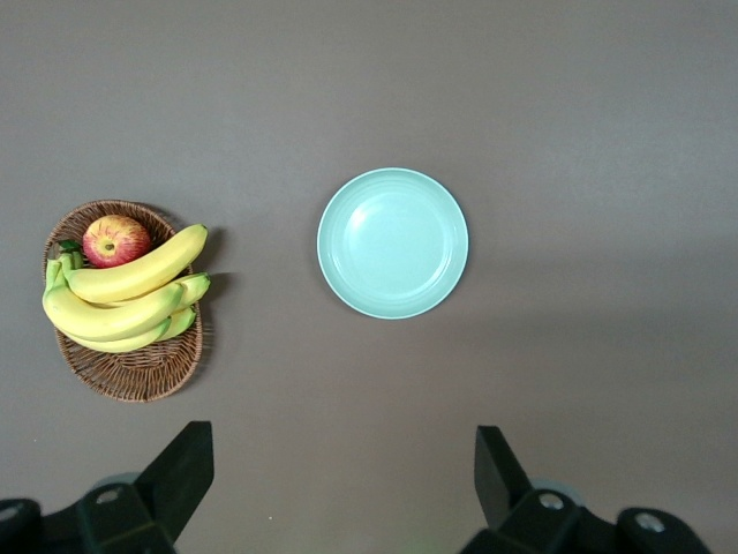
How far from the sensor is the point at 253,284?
24.71 inches

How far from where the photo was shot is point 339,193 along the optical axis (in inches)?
22.98

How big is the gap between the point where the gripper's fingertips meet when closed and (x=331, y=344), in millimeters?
477

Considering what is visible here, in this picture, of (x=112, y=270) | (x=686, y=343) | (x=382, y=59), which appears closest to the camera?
(x=112, y=270)

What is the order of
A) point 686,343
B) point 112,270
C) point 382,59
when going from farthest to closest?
1. point 686,343
2. point 382,59
3. point 112,270

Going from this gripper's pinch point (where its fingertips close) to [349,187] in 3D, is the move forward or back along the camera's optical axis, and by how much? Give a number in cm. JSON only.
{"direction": "forward", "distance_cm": 42.2}

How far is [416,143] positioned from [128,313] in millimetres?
420

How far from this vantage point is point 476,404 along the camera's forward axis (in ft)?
2.118

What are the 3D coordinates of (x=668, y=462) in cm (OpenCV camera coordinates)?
(43.5, 26.5, 65.1)

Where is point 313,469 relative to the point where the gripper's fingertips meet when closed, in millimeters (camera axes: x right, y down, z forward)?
(-79, 218, 503)

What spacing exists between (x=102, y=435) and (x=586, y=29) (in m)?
0.886

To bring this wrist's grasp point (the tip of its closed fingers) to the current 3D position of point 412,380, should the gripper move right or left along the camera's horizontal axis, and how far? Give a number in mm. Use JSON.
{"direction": "right", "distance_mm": 67}

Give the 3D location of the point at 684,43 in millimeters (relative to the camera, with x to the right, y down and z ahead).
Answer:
(400, -306, 569)

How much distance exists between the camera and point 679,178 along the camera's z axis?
0.593m

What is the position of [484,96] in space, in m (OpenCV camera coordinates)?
(0.147, -0.243, 0.584)

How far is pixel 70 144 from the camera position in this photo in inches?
23.84

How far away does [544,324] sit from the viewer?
0.626 metres

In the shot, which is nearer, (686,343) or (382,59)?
(382,59)

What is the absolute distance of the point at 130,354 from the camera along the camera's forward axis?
63.8 centimetres

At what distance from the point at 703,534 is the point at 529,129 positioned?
65.1cm

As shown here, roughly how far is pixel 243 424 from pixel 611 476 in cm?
55.1

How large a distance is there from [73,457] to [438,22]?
817 mm

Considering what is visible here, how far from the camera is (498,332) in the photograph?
2.065 feet

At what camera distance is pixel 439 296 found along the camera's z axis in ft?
1.970

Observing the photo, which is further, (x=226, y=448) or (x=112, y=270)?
(x=226, y=448)

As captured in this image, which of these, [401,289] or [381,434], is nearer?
[401,289]

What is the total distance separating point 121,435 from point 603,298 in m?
0.732
